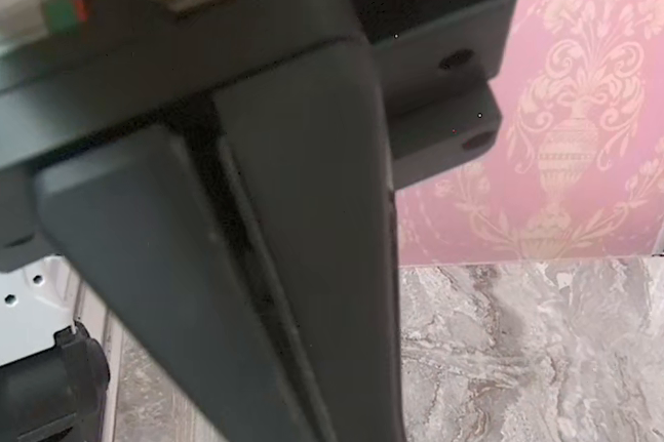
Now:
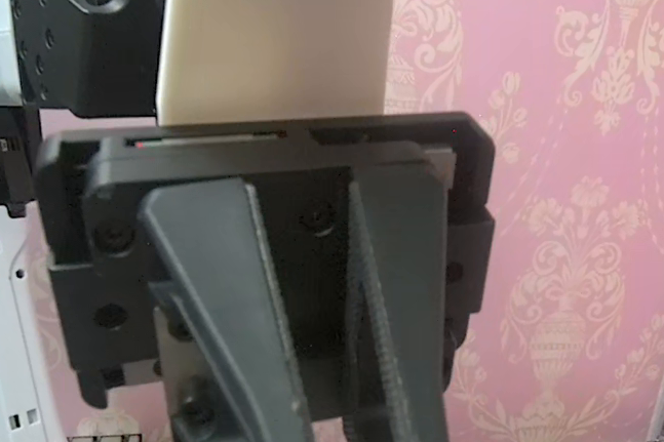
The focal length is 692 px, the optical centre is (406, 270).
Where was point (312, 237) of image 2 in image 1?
moved
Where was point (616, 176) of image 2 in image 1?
out of view
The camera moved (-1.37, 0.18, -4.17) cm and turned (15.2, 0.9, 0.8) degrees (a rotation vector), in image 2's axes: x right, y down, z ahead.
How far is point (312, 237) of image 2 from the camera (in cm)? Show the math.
Match in image 1: it moved, so can't triangulate
Estimated depth: about 15.3 cm
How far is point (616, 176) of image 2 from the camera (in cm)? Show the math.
Match in image 1: out of view, so can't triangulate
Estimated depth: about 86.7 cm
